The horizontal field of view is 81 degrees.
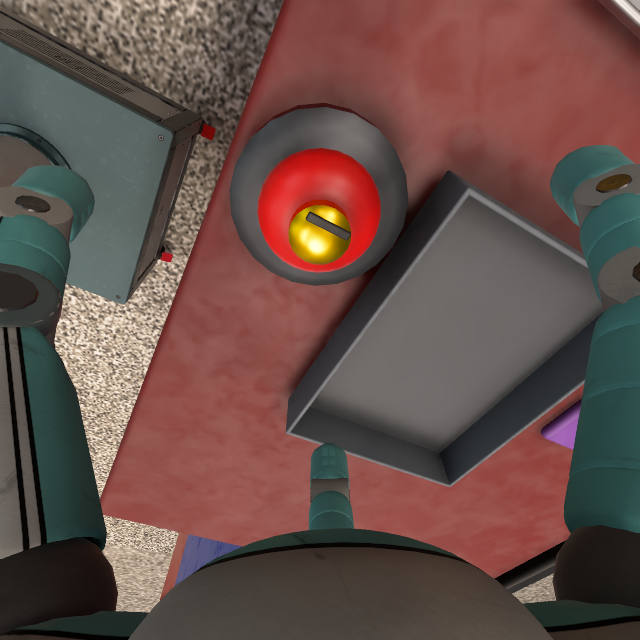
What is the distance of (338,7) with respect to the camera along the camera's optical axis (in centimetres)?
21.2

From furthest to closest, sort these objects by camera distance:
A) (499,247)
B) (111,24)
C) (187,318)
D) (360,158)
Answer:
1. (111,24)
2. (187,318)
3. (499,247)
4. (360,158)

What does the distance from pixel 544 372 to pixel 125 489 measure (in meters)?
0.512

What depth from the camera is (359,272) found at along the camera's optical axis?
280mm

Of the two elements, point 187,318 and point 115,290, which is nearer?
point 187,318

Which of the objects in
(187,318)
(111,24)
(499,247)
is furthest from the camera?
(111,24)

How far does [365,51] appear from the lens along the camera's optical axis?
8.82 inches

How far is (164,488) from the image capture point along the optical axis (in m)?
0.486

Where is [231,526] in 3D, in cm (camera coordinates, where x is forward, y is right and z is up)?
(54.4, -12.8, -29.9)

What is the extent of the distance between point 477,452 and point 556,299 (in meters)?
0.176

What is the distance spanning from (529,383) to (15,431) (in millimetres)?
402

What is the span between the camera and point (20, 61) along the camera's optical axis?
0.675 m

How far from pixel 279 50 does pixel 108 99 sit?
66.7cm

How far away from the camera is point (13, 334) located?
7.4 cm

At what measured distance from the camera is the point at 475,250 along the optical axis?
11.59 inches

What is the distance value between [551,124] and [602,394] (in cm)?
25.0

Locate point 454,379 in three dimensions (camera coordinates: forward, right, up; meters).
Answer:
(0.374, 0.134, -0.059)

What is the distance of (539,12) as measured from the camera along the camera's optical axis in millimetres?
214

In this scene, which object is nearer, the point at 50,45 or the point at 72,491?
the point at 72,491

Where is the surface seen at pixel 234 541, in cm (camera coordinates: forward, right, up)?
(57.0, -13.0, -33.6)

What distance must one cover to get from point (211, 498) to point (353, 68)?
0.504 metres

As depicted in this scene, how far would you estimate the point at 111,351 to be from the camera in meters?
1.449

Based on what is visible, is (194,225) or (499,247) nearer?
(499,247)
